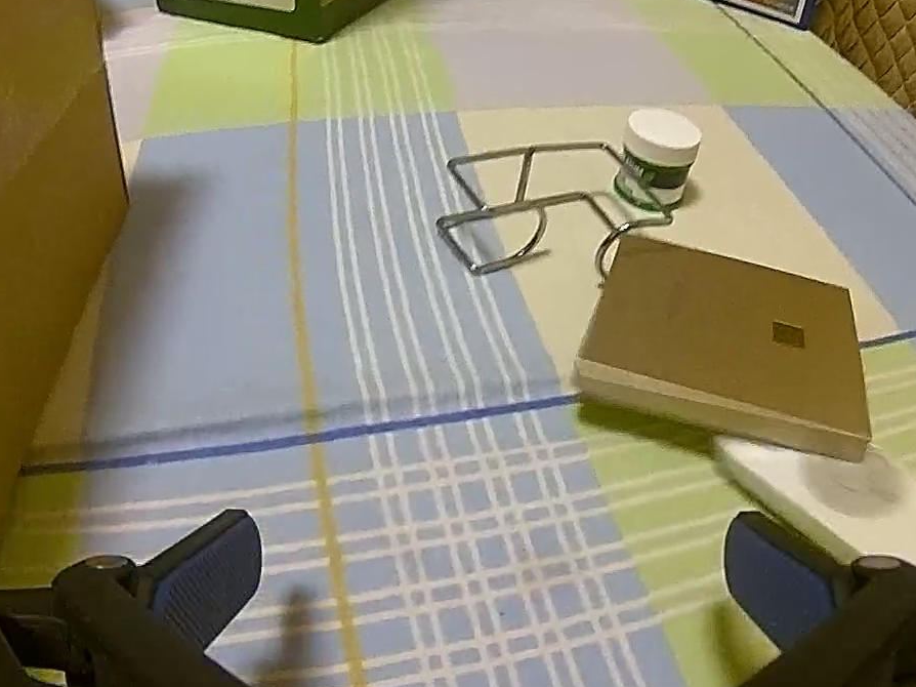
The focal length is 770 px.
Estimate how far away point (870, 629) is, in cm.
7.6
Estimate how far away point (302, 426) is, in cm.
21.4
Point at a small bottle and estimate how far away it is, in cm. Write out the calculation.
Location: (659, 142)
Edges: (623, 152), (689, 167)
Size in pixels = √((689 − 623)² + (167 − 152)²) = 68 px
True size ≈ 2.7 cm
Distance from the camera = focal length × true size ÷ size in pixels = 770 × 2.7 ÷ 68 = 30.6 cm
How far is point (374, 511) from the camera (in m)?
0.198
